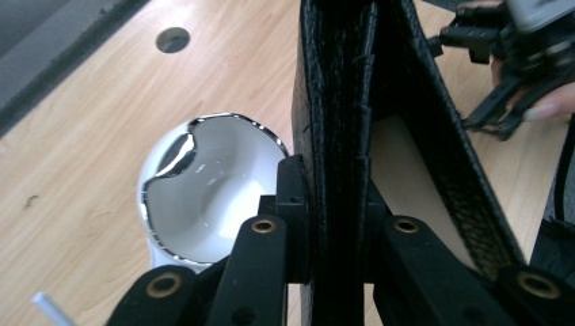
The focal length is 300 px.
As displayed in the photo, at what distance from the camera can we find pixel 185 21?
435 mm

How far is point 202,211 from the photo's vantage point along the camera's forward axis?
30.7 cm

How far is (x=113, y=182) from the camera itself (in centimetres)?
34.2

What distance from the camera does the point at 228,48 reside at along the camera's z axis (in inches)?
16.29

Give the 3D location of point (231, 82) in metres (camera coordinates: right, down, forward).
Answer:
(-0.075, -0.108, 0.391)

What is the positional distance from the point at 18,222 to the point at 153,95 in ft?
0.68

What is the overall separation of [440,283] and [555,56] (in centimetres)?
26.2

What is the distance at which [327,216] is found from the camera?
0.08 metres

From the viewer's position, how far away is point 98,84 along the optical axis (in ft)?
1.30

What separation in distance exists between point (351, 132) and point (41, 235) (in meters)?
0.39

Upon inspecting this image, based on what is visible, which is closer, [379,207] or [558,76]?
[379,207]

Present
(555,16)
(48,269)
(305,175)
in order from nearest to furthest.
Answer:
(305,175), (555,16), (48,269)

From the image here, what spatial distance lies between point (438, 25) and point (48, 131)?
0.55 m

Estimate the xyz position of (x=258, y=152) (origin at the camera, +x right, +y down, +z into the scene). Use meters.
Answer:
(-0.030, -0.011, 0.302)

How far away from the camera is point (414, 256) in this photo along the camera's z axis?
63mm

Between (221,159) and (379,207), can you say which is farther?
(221,159)

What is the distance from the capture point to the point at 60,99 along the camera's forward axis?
387mm
